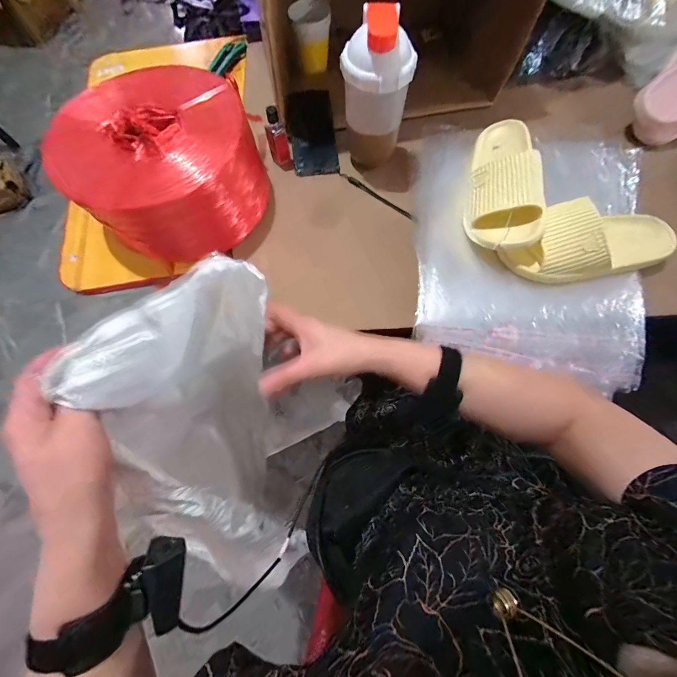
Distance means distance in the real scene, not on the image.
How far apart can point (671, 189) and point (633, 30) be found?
306 millimetres

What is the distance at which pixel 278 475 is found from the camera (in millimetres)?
974

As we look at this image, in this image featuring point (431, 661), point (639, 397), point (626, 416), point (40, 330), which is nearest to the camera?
point (431, 661)

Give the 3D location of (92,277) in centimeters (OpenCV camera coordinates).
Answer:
(-38.9, -9.6, 51.1)

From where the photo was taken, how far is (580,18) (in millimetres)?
577

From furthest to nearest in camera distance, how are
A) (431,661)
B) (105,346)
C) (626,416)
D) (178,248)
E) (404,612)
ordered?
(178,248), (626,416), (105,346), (404,612), (431,661)

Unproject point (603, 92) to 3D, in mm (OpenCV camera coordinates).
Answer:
(568, -526, 692)

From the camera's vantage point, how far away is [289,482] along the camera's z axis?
98.5cm

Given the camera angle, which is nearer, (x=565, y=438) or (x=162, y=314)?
(x=162, y=314)

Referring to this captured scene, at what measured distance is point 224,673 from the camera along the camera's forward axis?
0.22 meters

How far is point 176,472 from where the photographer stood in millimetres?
452

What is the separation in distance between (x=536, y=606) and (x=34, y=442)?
1.079 ft

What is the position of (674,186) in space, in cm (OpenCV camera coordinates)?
(63.0, -28.5, 60.7)

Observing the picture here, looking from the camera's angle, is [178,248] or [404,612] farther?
[178,248]

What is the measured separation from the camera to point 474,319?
455 mm

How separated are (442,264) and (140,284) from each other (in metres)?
0.47

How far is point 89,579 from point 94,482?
0.215 feet

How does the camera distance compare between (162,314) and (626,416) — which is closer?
(162,314)

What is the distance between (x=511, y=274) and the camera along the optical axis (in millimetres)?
472

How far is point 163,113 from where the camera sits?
1.487ft

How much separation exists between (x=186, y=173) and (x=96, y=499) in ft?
1.26

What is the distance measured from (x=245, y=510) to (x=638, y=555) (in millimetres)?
384

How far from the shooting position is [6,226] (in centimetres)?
142.6
